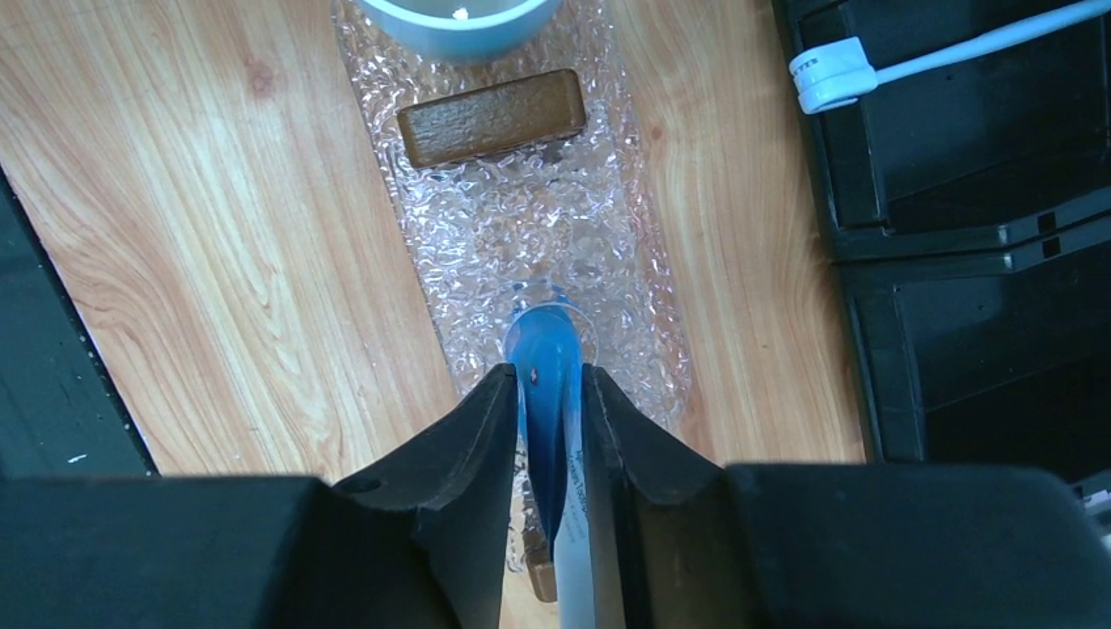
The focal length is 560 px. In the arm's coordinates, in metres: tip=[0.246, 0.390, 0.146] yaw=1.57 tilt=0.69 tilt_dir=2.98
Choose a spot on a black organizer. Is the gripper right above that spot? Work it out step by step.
Black organizer: at (962, 163)
Spot straight below the gripper: (527, 379)
Offset right in the picture ≈ 0.231 m
Offset up in the picture ≈ 0.064 m
Picture right, in the arm's axes = (cos(yaw), sin(yaw)) = (cos(1.57), sin(1.57)) = (0.001, 1.000)
Picture up, in the arm's axes = (-sin(yaw), cos(yaw)) = (-1.000, 0.001)
Move = offset right * picture right + offset up * picture up = 0.231 * (0.001, 1.000) + 0.064 * (-1.000, 0.001) = (-0.064, 0.231) m
Goal = tip + move = (0.246, 0.390) + (-0.064, 0.231) = (0.182, 0.621) m
Length of the move = sqrt((-0.064)^2 + 0.231^2) = 0.240 m
Lined up (within 0.02 m)? 0.240 >= 0.02, so no
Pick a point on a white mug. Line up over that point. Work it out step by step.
White mug: at (460, 32)
Spot straight below the gripper: (527, 379)
Offset right in the picture ≈ -0.014 m
Offset up in the picture ≈ 0.091 m
Picture right, in the arm's axes = (cos(yaw), sin(yaw)) = (cos(1.57), sin(1.57)) = (0.001, 1.000)
Picture up, in the arm's axes = (-sin(yaw), cos(yaw)) = (-1.000, 0.001)
Move = offset right * picture right + offset up * picture up = -0.014 * (0.001, 1.000) + 0.091 * (-1.000, 0.001) = (-0.091, -0.014) m
Goal = tip + move = (0.246, 0.390) + (-0.091, -0.014) = (0.155, 0.376) m
Length of the move = sqrt((-0.091)^2 + (-0.014)^2) = 0.092 m
Lined up already (within 0.02 m)? 0.092 >= 0.02, so no
